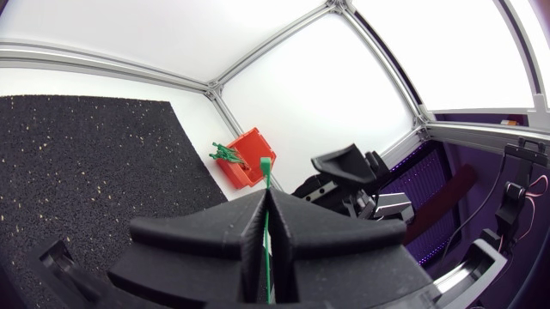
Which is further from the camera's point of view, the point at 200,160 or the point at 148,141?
the point at 200,160

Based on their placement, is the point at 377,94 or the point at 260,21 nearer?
the point at 260,21

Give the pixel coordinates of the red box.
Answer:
(247, 160)

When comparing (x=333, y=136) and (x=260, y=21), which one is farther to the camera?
(x=333, y=136)

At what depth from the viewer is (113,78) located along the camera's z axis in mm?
363

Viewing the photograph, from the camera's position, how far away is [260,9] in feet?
1.903

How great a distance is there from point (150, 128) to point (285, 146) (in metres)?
0.592

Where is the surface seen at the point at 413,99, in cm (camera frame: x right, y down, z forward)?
(66.6, -18.5, 68.7)

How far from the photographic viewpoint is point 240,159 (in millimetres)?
603

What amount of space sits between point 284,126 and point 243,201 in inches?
31.16

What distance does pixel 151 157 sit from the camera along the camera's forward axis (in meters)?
0.354

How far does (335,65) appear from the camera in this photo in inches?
30.66

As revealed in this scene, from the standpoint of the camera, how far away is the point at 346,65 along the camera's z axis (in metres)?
0.767

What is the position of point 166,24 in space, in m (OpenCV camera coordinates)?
(-0.263, -0.302, 0.394)

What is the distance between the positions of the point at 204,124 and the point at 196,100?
0.130 metres

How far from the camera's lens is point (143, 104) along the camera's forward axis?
0.415 meters

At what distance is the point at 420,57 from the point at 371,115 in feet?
1.142

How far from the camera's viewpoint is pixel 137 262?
30 mm
